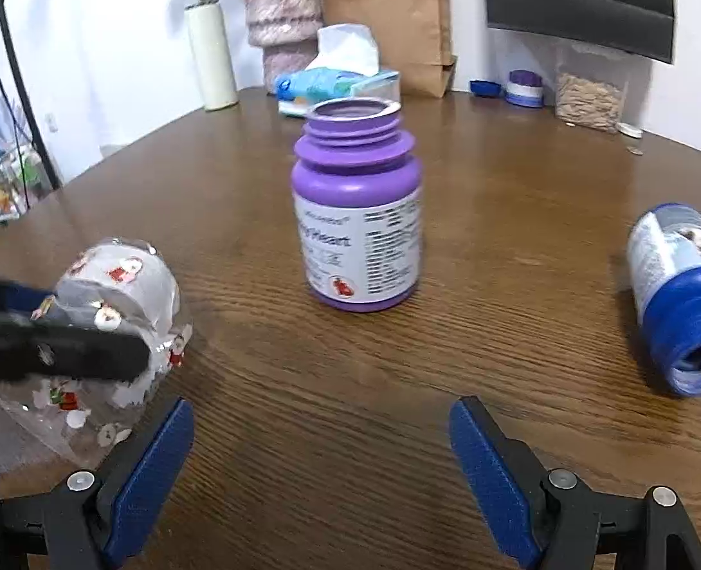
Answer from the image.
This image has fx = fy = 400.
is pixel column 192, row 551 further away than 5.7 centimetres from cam Yes
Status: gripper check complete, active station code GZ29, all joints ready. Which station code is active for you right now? GZ29
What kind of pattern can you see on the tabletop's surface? The tabletop has a streaky wood grain pattern.
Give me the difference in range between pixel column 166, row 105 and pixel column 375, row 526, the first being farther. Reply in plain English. Roughly 78.1 centimetres.
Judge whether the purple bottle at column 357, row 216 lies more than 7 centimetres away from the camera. Yes
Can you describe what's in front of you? An open purple bottle with a white label stands on a brown wooden table, with a blue bottle lying on its side to the right, a clear festive-patterned bag to the left, and tissues, a paper bag and other items at the back.
